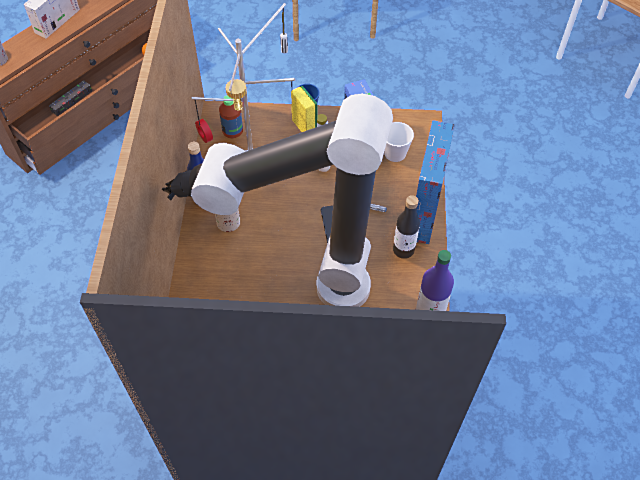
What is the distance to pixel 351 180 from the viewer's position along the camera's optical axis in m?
1.640

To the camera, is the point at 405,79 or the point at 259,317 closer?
the point at 259,317

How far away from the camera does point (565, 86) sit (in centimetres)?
375.8

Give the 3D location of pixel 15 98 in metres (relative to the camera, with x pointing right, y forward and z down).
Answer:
(-1.259, 3.271, -0.585)

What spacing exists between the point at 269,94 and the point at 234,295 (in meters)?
1.827

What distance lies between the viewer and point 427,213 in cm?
206.8

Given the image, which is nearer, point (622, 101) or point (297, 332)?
point (297, 332)

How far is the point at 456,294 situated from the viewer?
3.146 metres

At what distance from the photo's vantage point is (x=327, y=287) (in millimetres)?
2071

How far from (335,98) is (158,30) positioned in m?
1.921

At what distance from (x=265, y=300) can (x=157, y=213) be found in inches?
14.75

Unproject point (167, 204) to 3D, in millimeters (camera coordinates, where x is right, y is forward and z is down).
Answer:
(-391, 2030, -91)

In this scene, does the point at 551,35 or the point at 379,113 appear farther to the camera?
the point at 551,35

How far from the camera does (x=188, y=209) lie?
224.7cm

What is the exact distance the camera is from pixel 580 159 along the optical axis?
351.8 centimetres

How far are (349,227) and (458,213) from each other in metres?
1.658

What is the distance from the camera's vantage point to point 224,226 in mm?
2178

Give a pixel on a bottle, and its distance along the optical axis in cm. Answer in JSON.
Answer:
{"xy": [436, 285], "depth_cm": 187.6}
